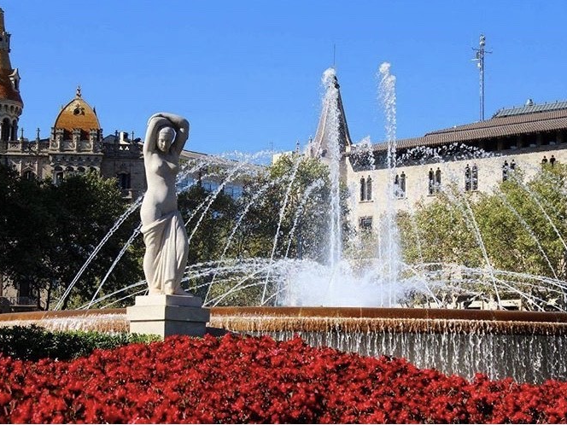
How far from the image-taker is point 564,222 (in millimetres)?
50760

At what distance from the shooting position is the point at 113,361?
40.2 feet

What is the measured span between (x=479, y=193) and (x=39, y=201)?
24.3 m

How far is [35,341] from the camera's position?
15.0m

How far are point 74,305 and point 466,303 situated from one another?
1026 inches

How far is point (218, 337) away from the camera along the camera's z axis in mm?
14888

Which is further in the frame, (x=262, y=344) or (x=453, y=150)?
(x=453, y=150)

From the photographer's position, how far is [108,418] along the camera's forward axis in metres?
8.80

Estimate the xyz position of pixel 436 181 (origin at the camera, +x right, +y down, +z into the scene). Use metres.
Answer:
(10.47, -2.13, 74.28)

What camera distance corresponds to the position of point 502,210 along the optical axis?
5188cm

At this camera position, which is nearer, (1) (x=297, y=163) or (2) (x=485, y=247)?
(2) (x=485, y=247)

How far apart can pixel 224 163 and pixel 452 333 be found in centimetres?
5477

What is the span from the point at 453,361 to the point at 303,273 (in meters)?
16.8

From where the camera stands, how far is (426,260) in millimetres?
54398

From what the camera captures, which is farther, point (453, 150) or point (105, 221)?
point (453, 150)

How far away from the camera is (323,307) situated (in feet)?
54.8

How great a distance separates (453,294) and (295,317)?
2426cm

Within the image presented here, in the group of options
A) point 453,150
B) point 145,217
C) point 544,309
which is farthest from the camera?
point 453,150

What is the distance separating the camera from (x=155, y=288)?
15.4 metres

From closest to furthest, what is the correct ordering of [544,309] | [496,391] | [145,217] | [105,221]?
[496,391] < [145,217] < [544,309] < [105,221]

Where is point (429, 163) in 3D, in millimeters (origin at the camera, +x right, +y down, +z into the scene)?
(10080, -3399, 75282)

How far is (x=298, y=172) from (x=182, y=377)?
56.9 meters

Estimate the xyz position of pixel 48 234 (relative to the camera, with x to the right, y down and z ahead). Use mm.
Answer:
(-11377, 1053, 52527)
